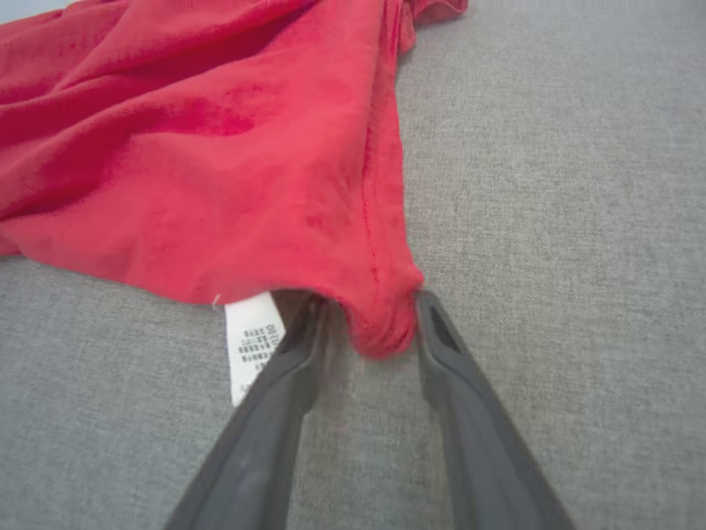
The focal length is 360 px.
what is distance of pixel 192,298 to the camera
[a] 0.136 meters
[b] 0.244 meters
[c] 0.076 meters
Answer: a
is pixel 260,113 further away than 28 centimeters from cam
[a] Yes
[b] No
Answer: b
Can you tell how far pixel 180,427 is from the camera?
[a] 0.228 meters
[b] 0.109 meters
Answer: b
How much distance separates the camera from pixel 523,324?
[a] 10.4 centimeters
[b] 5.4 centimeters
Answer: a
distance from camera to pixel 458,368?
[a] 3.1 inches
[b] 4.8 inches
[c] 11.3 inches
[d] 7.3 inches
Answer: a
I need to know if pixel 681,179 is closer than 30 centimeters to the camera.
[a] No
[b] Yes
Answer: b
